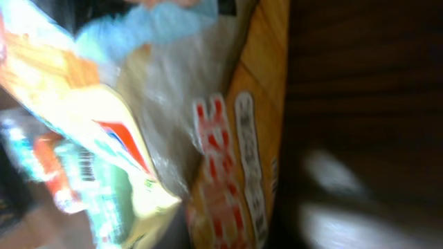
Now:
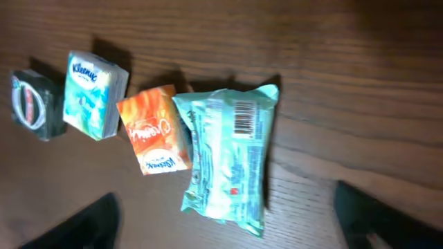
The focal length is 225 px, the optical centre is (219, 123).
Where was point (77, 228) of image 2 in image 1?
on the gripper
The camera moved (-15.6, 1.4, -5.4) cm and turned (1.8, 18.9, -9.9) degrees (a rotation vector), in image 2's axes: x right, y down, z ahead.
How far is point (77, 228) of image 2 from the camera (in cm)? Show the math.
Match in image 1: it moves with the camera, so can't triangulate
Depth by eye ≈ 7.1 cm
